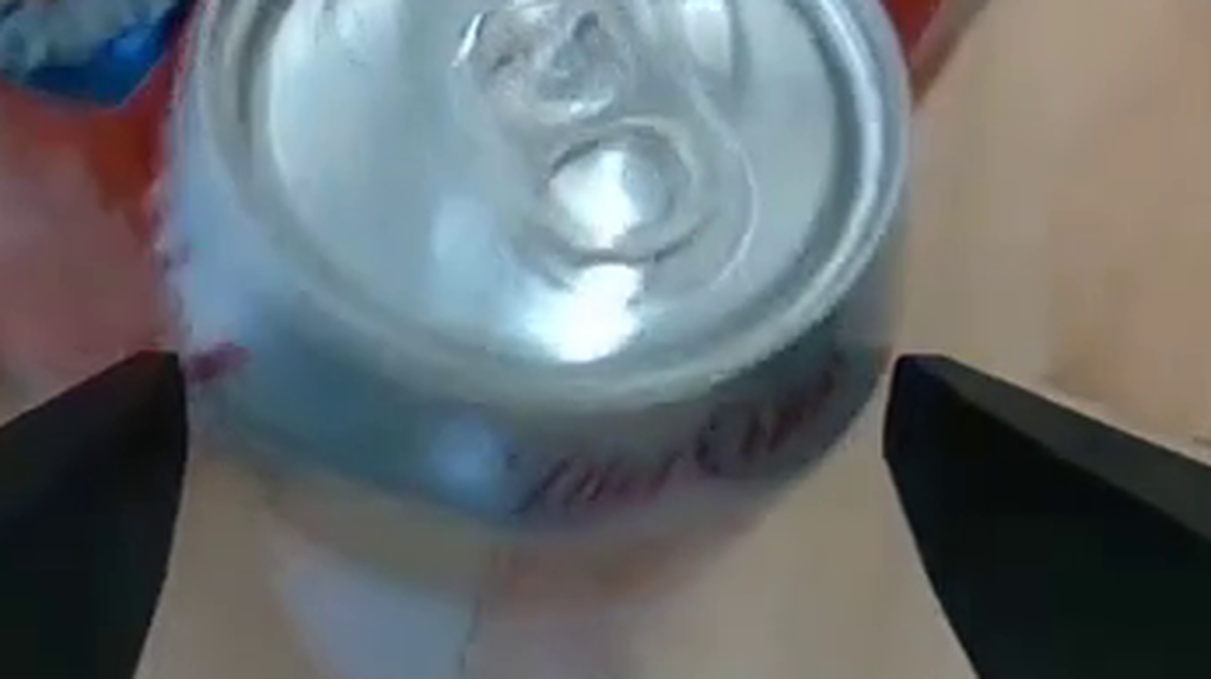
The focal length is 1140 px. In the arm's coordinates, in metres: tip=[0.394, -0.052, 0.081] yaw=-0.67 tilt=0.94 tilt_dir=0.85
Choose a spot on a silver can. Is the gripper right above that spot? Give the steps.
Silver can: at (537, 229)
Going straight down, the gripper lands at: (545, 401)
Error right in the picture ≈ -0.005 m
Error up in the picture ≈ 0.001 m
Picture right, in the arm's axes = (cos(yaw), sin(yaw)) = (cos(-0.67), sin(-0.67)) = (0.784, -0.621)
Picture up, in the arm's axes = (-sin(yaw), cos(yaw)) = (0.621, 0.784)
Move = error right × picture right + error up × picture up = -0.005 × (0.784, -0.621) + 0.001 × (0.621, 0.784) = (-0.003, 0.004) m
Goal = tip + move = (0.394, -0.052) + (-0.003, 0.004) = (0.391, -0.048) m
Distance to move = √((-0.003)² + 0.004²) = 0.005 m
Lined up (within 0.02 m)? 0.005 < 0.02, so yes
